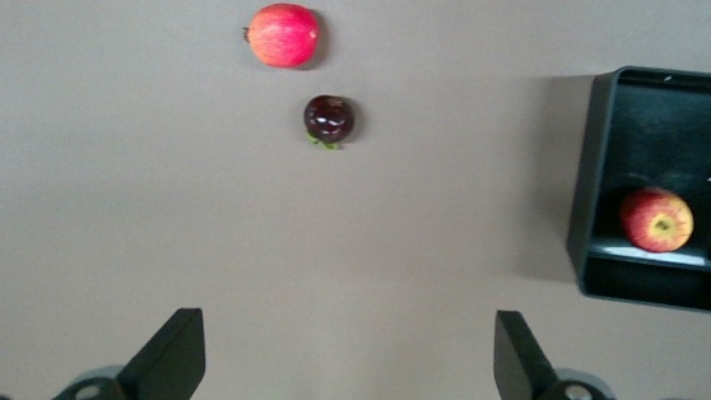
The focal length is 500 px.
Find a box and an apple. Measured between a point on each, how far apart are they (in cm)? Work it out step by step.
Box: pixel (588, 201), depth ≈ 52.4 cm
Apple: pixel (656, 219), depth ≈ 52.8 cm
Difference across the image ≈ 7.9 cm
Depth difference = 52.8 - 52.4 = 0.4 cm
Straight-line distance = √(difference across the image² + depth difference²) = √(7.9² + 0.4²) = 7.9 cm
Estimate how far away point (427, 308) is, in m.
0.65
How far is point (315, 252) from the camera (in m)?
0.66
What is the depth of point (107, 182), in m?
0.69
